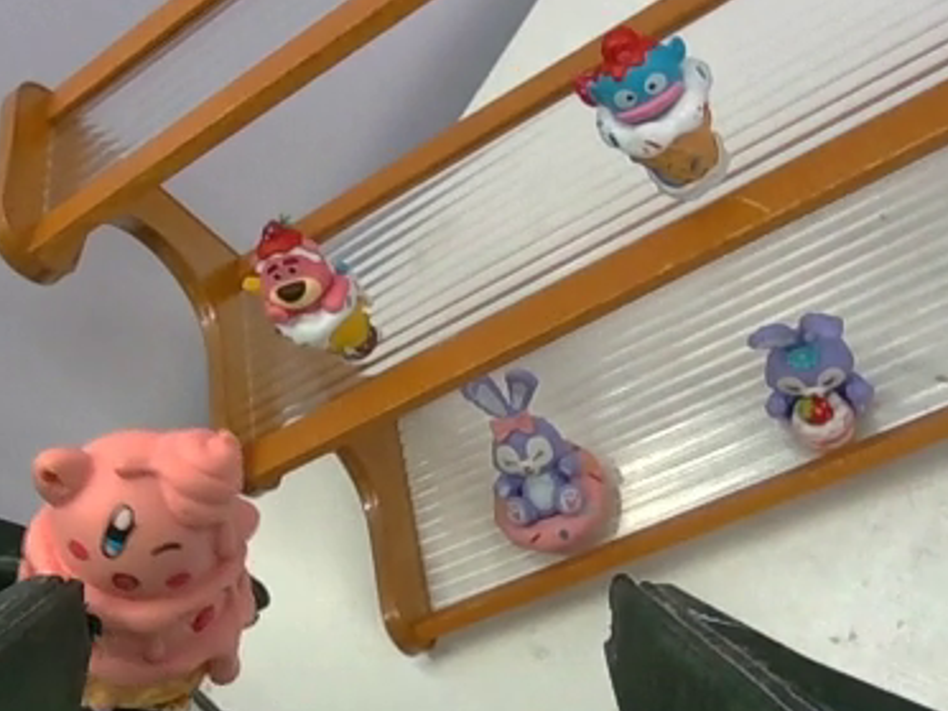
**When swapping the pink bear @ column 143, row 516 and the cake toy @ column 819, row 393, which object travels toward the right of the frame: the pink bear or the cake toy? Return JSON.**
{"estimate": "the pink bear"}

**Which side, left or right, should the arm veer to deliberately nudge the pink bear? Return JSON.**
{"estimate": "left"}

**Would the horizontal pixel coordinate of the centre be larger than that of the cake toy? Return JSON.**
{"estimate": "no"}

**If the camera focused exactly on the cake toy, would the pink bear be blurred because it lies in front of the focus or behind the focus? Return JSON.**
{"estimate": "in front of the focus"}

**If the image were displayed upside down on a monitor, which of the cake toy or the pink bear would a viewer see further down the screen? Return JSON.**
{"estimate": "the cake toy"}

